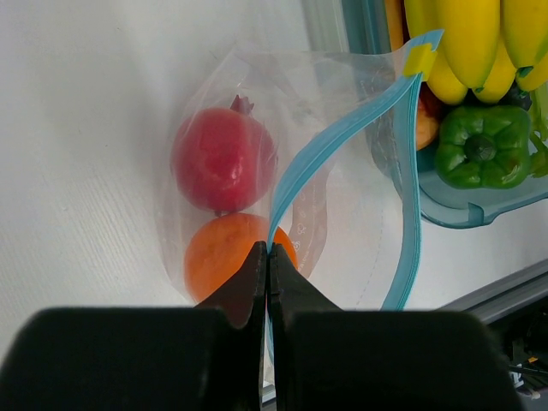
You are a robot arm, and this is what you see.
Is the part of the bag at (360, 214) lost if only the right half of the frame is kept? Answer: No.
To get the bag at (360, 214) out of the picture by the longest sideways route, do I slide it right or left? Answer: Left.
